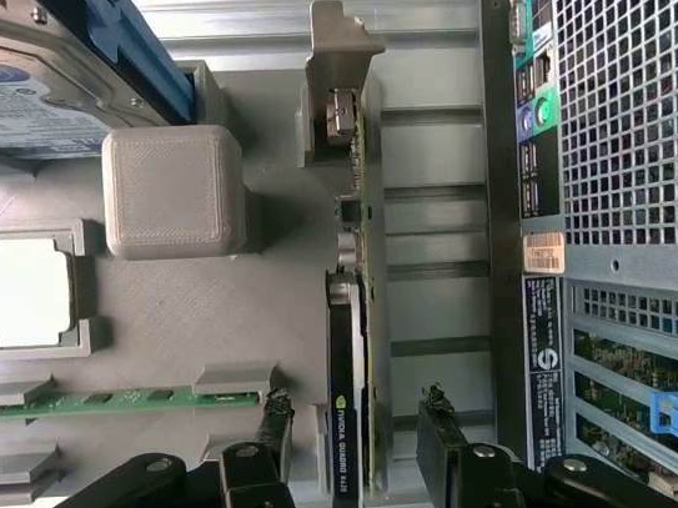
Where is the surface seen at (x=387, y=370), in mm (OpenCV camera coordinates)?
(25, 59, 250)

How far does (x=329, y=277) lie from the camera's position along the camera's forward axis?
0.186 meters

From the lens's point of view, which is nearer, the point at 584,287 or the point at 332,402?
the point at 332,402

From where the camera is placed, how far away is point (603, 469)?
0.314 feet

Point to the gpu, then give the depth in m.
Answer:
(350, 332), 0.173 m

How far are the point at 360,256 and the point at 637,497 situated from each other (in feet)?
0.352

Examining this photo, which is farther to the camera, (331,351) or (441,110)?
(441,110)

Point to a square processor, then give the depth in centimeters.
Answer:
(23, 293), 22.3 centimeters

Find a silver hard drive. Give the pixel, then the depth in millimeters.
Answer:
(23,83), 136 millimeters

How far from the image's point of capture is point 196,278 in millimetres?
244

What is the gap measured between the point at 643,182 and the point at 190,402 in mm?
198

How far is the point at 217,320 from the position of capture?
24.5cm

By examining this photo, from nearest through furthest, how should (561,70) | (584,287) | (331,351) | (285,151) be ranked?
(331,351)
(561,70)
(584,287)
(285,151)

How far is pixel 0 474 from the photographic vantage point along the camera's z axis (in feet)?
0.712

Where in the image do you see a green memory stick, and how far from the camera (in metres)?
(110, 400), 0.228 metres

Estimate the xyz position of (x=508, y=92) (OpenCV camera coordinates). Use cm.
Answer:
(8.2, -7.8, 23.9)

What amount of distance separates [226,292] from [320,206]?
0.064 metres

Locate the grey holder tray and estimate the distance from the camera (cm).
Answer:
(210, 320), 24.5 cm

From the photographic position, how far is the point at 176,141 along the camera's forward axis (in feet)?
0.347

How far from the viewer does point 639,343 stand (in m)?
0.183

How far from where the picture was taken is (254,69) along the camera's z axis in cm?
25.1

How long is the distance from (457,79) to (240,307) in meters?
0.162
